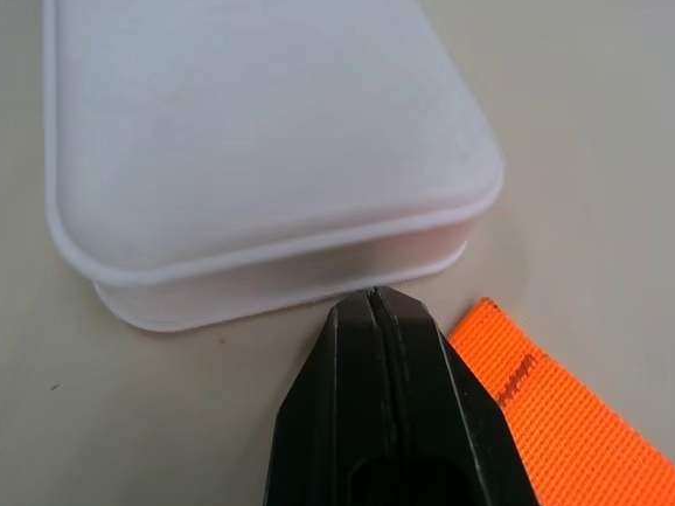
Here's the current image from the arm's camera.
Camera distance of the surface at (500,304)?
Options: 6.9cm | 4.6cm | 3.0cm | 10.3cm
=> 10.3cm
How far does the surface at (319,129) lie from the point of view of this shot?
Options: 33.7cm | 9.0cm | 17.4cm
=> 9.0cm
Not the pixel distance, the real one: how far is the surface at (500,304) from the surface at (164,325)?
Options: 7.2cm | 5.0cm
=> 7.2cm
